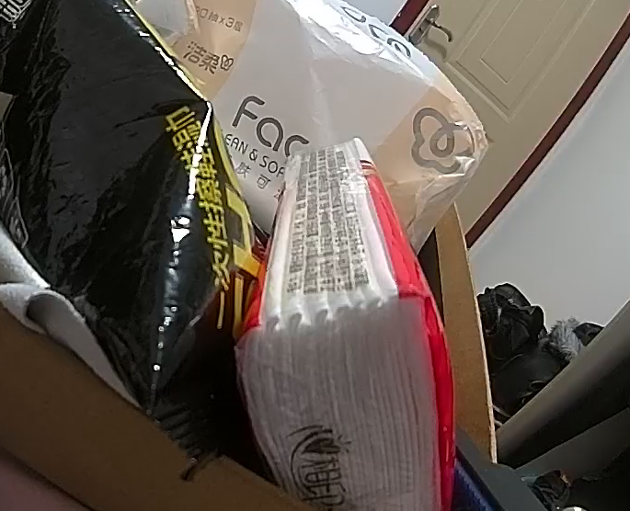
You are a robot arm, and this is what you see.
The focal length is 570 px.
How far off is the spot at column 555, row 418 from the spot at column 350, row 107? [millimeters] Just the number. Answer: 1329
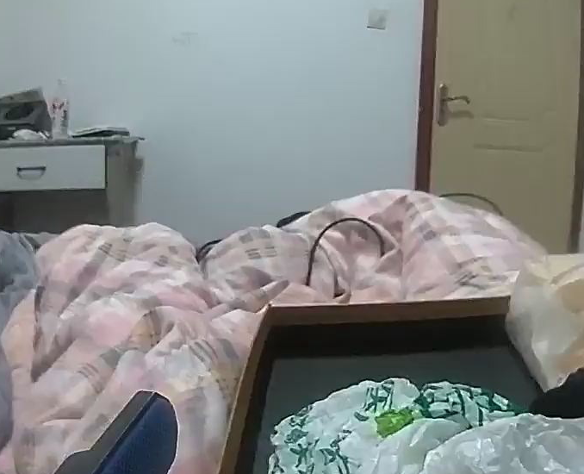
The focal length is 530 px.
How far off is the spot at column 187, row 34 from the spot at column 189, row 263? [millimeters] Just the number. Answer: 2000
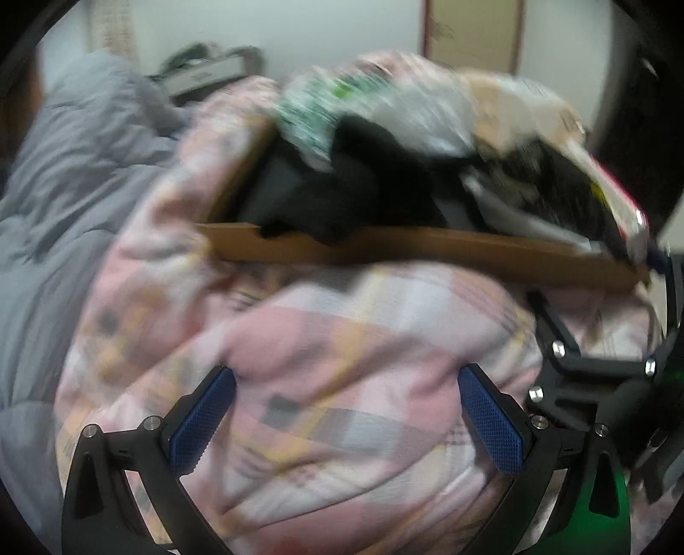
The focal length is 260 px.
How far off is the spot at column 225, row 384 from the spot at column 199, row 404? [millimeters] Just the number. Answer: 19
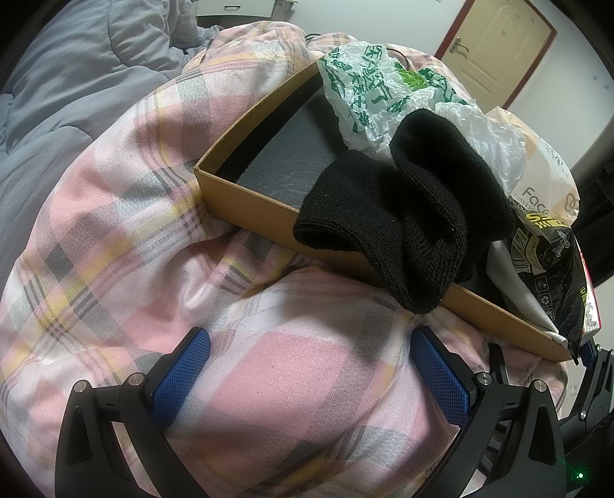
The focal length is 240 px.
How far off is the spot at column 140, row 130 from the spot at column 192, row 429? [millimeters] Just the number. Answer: 142
